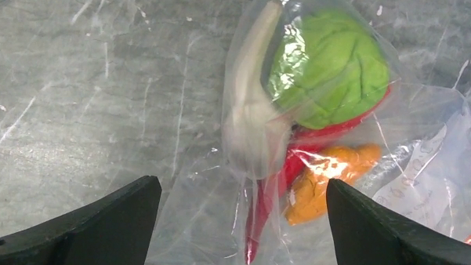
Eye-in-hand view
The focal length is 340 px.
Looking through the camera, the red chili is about 23.1 centimetres away.
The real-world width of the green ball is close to 6.3 centimetres.
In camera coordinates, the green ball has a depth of 17.6 centimetres.
